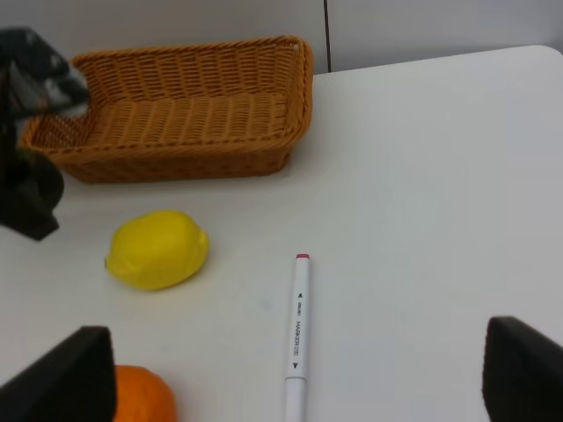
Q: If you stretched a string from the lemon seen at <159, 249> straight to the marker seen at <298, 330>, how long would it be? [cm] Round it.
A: 13 cm
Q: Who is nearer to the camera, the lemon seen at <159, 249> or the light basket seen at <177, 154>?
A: the lemon
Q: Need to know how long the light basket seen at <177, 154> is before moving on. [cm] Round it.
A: 30 cm
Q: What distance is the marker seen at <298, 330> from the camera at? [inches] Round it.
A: 16 in
